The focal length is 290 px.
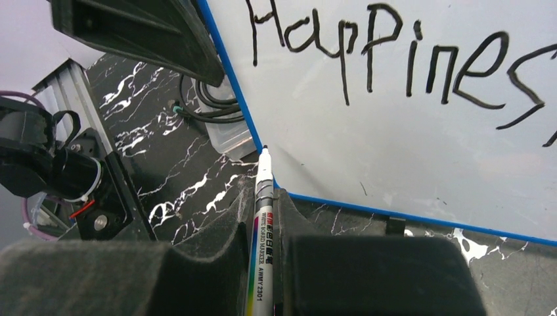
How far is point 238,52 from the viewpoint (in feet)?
0.58

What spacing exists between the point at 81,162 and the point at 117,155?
2.07 inches

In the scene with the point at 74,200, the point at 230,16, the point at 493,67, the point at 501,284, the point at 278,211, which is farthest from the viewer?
the point at 74,200

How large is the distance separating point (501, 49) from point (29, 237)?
0.56m

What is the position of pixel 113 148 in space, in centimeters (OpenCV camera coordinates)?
(-24.8, -1.9, 42.3)

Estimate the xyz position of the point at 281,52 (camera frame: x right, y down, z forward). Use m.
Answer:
(0.001, -0.063, 0.166)

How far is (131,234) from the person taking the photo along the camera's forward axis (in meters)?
0.35

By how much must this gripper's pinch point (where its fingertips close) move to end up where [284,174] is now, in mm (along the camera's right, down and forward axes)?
(13, -5, 113)

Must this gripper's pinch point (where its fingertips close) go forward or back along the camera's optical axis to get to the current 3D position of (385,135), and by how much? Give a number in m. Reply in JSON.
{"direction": "forward", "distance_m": 0.037}

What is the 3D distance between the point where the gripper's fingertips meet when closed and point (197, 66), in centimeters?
8.3

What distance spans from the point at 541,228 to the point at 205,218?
298 mm

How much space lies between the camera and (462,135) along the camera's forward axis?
0.543ft

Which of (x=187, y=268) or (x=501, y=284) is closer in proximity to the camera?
(x=187, y=268)

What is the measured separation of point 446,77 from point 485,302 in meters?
0.19

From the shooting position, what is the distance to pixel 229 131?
0.31 metres

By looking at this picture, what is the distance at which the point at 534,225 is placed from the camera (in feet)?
0.64

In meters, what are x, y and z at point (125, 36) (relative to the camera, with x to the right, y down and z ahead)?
(-0.085, -0.069, 0.156)

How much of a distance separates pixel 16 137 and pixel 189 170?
17.4cm

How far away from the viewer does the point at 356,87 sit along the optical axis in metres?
0.17

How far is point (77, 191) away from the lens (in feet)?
1.19

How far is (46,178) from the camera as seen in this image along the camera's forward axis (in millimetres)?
316

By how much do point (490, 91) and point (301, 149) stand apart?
12.5cm

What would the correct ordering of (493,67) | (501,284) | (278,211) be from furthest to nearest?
(501,284) > (493,67) > (278,211)

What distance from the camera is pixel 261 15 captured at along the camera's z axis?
0.15 meters

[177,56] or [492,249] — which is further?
[492,249]

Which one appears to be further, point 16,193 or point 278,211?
point 16,193

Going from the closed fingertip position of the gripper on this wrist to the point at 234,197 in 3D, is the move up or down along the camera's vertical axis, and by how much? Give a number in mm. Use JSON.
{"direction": "down", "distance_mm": 24}
